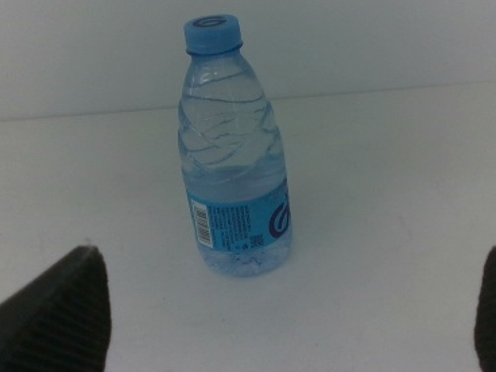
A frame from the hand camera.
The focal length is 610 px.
How far left/right must the TCP travel to sit in line with the bottle @ (229, 142), in centimetres? Tell me briefly.
Estimate: 2.4 centimeters to the left.

